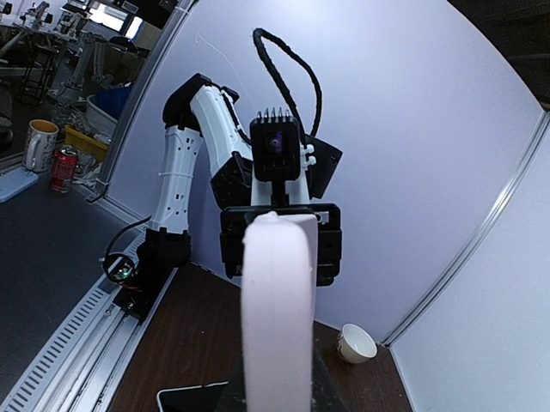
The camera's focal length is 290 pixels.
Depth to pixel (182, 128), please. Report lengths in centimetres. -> 49.3
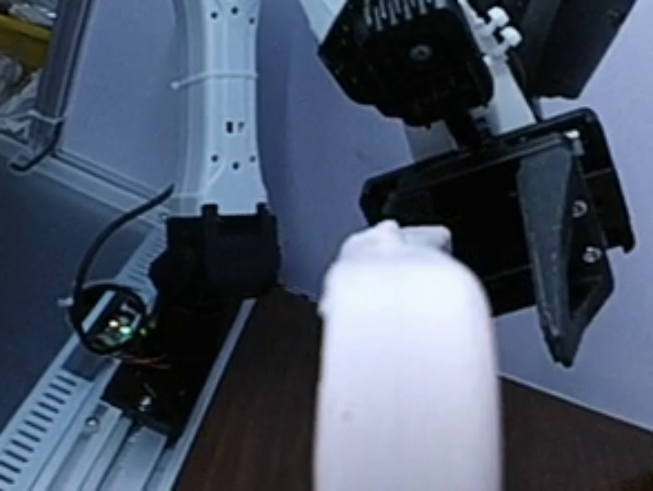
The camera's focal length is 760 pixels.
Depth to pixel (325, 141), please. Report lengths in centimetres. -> 76.6
